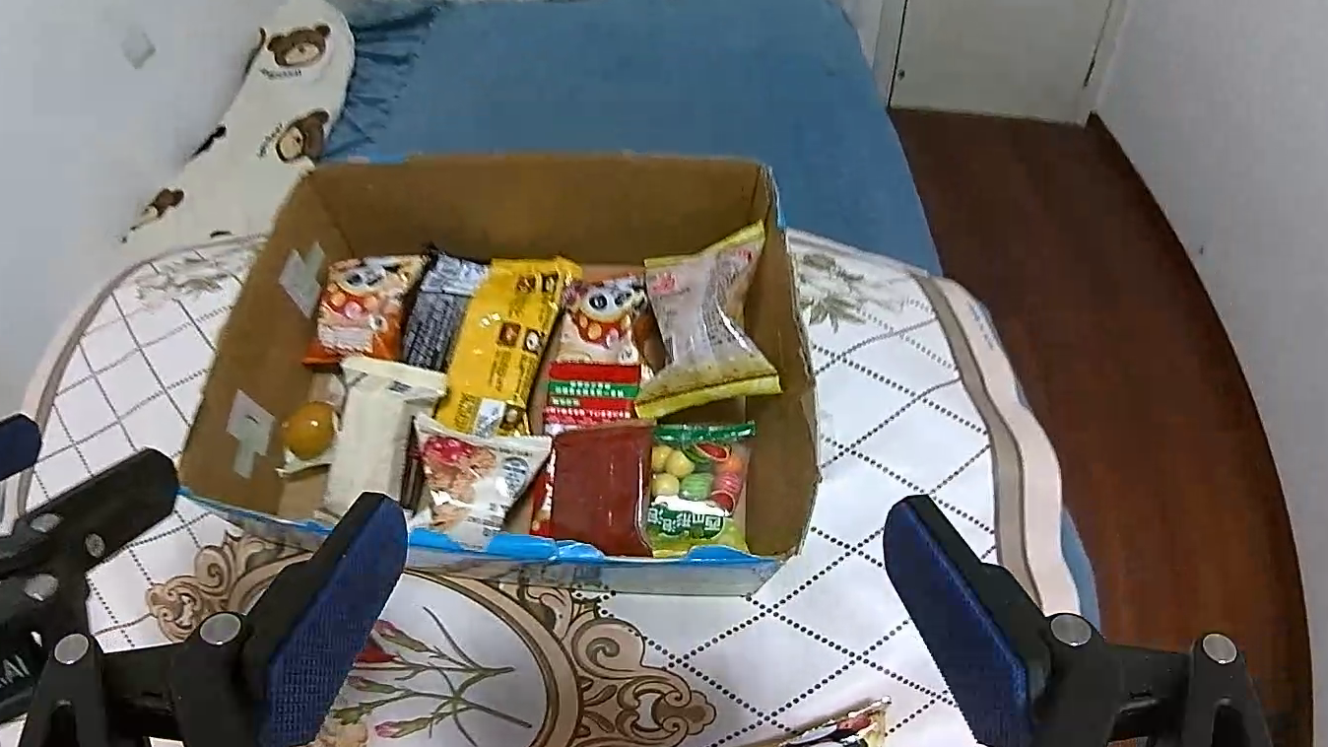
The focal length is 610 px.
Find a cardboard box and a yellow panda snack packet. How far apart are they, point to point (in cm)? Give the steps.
Cardboard box: pixel (617, 208), depth ≈ 41.2 cm
Yellow panda snack packet: pixel (507, 323), depth ≈ 39.3 cm
Offset in the image plane ≈ 10.6 cm
Depth offset = 41.2 − 39.3 = 1.9 cm
Distance = √(offset in the image plane² + depth offset²) = √(10.6² + 1.9²) = 10.8 cm
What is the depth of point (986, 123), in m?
1.734
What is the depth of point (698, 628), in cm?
31.5
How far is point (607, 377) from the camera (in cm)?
37.5
